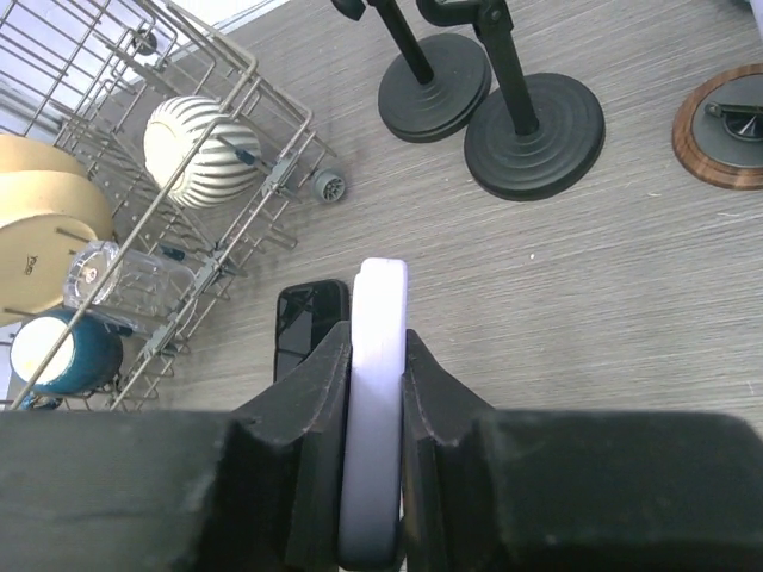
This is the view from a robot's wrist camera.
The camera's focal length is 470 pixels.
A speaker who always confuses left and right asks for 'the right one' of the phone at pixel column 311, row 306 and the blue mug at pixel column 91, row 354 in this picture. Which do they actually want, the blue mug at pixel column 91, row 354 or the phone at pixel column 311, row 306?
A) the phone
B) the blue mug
B) the blue mug
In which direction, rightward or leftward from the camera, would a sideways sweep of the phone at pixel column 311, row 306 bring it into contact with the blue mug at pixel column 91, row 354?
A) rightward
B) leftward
B) leftward
